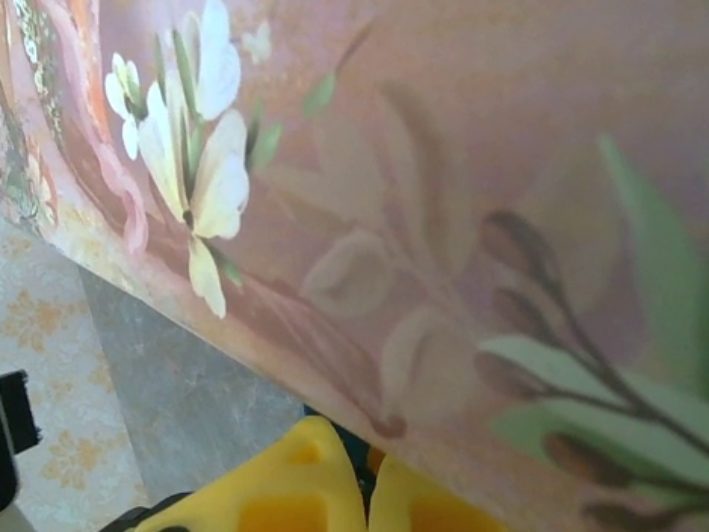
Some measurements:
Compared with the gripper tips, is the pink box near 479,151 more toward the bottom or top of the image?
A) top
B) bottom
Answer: A
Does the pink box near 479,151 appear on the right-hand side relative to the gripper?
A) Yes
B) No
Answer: A
